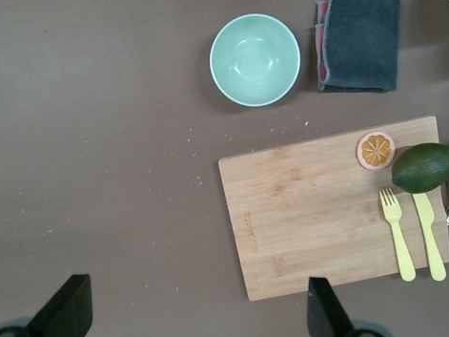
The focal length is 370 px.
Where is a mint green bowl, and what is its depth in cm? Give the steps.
Location: (255, 56)
Edges: (222, 27), (286, 92)
Span in pixels = √((286 - 222)² + (92 - 27)²) = 91 px
Actual span ≈ 12.0 cm
Distance = focal length × actual span / span in pixels = 370 × 12.0 / 91 = 48.8 cm
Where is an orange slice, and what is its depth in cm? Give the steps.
Location: (376, 147)
Edges: (357, 150), (394, 150)
Span in pixels = 394 - 357 = 37 px
Actual span ≈ 5.5 cm
Distance = focal length × actual span / span in pixels = 370 × 5.5 / 37 = 55.0 cm
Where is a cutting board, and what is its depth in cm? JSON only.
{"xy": [304, 206], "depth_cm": 56.2}
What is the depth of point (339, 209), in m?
0.56
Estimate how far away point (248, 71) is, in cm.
52.9
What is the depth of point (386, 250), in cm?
57.4
